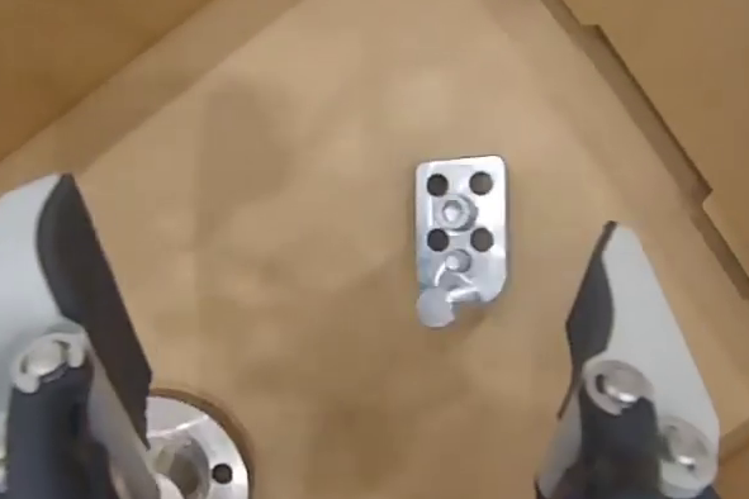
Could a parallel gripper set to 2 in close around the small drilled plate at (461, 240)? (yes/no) yes
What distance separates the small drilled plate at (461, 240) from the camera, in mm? Approximately 187 mm.
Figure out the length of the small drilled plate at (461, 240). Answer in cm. Best guess, 4.7 cm.
